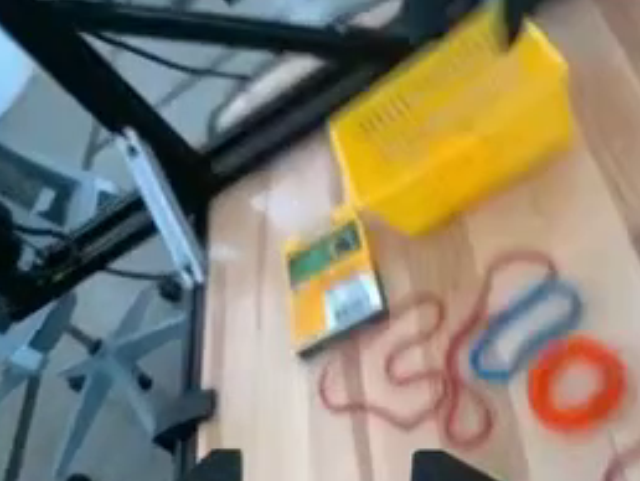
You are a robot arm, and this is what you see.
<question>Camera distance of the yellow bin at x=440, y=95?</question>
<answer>The yellow bin at x=440, y=95 is at a depth of 59 centimeters.</answer>
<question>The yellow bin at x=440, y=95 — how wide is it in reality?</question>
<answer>The estimated width of the yellow bin at x=440, y=95 is 16 centimeters.</answer>
